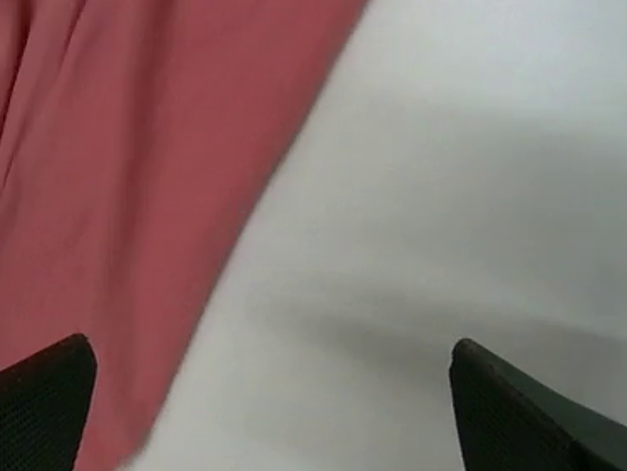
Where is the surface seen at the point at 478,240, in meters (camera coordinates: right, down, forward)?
(0.051, 0.002, 0.204)

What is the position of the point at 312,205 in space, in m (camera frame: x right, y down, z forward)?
(0.000, -0.010, 0.225)

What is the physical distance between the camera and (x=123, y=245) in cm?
25.8

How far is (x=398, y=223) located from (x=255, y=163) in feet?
0.168

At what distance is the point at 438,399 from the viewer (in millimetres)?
228

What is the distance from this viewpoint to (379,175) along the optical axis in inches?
8.32

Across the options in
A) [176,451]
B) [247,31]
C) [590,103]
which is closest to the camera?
[590,103]

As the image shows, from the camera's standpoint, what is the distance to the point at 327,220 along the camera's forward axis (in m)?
0.225

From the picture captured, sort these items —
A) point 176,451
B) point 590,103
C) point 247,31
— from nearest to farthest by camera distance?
1. point 590,103
2. point 247,31
3. point 176,451

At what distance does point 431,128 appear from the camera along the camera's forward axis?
200 mm

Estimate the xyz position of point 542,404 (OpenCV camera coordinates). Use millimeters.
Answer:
(36, 27, 103)

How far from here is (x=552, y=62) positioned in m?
0.181

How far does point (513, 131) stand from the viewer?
190 mm

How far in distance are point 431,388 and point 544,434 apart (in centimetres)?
13.6

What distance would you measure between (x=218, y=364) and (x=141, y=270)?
5.0 cm

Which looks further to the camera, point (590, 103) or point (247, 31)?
point (247, 31)

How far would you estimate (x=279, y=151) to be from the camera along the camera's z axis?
21.8 cm

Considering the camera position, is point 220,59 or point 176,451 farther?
point 176,451

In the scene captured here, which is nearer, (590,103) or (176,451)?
(590,103)

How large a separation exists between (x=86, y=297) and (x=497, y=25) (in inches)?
7.74

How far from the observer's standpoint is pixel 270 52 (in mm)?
208

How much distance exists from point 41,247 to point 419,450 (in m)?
0.181
